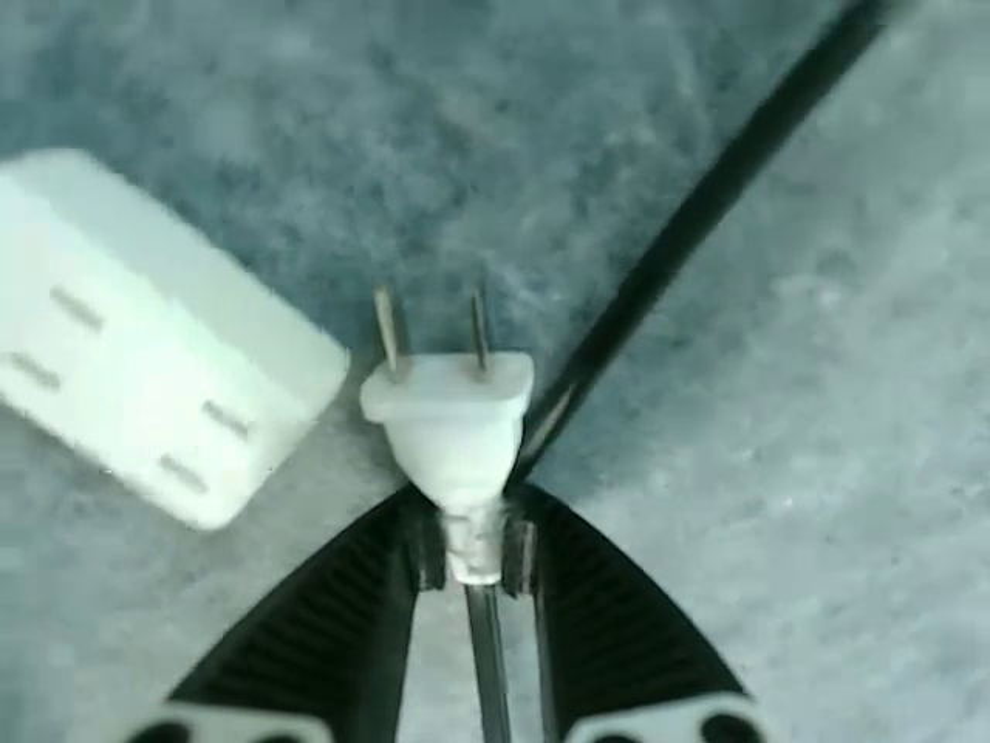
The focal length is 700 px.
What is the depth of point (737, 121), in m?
0.084
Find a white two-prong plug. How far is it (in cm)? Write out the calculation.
Position in the image: (449, 409)
Edges: (382, 425), (518, 446)
Apparent size = sqrt((518 - 382)^2 + (446 - 425)^2) = 138 px
True size: about 1.9 cm
Depth = focal length * true size / apparent size = 700 * 1.9 / 138 = 9.6 cm
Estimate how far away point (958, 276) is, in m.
0.091
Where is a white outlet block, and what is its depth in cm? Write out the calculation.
Position in the image: (149, 352)
Edges: (57, 435), (200, 234)
Apparent size = sqrt((200 - 57)^2 + (435 - 234)^2) = 247 px
True size: about 3.1 cm
Depth = focal length * true size / apparent size = 700 * 3.1 / 247 = 8.8 cm
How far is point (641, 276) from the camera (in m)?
0.093
